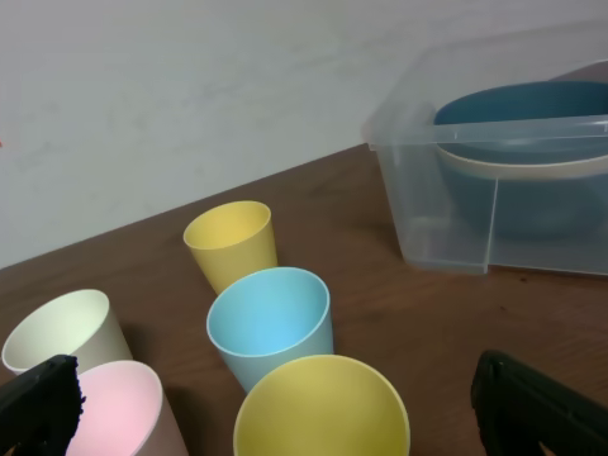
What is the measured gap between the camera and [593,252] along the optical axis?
1.028ft

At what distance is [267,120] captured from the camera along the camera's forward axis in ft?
1.953

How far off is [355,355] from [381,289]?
7.5 centimetres

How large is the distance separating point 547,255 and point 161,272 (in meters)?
0.378

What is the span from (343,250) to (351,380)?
0.230 metres

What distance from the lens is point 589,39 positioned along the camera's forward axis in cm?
43.8

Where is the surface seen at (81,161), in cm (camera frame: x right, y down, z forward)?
(-30.5, -9.1, 53.8)

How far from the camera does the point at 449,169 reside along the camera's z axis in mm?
309

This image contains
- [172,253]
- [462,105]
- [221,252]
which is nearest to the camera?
[221,252]

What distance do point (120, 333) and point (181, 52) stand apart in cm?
38.0

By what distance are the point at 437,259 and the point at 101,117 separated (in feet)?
1.470

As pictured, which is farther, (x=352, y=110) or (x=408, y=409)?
(x=352, y=110)

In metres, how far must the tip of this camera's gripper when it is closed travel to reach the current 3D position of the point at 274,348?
0.215

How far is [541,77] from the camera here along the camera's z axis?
470 mm

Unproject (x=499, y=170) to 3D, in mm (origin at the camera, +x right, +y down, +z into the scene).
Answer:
(133, -40, 294)

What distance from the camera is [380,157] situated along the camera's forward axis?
32.6 centimetres

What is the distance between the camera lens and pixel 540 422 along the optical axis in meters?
0.067

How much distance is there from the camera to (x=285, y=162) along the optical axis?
2.082 ft

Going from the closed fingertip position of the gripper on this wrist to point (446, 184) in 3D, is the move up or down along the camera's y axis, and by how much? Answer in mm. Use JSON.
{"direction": "up", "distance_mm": 67}

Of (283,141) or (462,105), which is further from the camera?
(283,141)

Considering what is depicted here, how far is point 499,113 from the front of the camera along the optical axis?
437mm

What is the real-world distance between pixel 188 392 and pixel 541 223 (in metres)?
0.292

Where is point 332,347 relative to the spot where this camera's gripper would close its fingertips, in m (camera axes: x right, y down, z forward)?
(0.026, 0.040, 0.160)

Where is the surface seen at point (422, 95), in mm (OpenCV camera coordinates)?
(123, -139, 444)

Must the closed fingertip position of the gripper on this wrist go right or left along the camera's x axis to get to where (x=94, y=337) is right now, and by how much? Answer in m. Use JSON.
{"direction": "left", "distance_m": 0.130}

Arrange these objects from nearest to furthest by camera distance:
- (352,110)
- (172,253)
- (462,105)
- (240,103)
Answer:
(462,105)
(172,253)
(240,103)
(352,110)

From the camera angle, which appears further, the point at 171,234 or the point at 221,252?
the point at 171,234
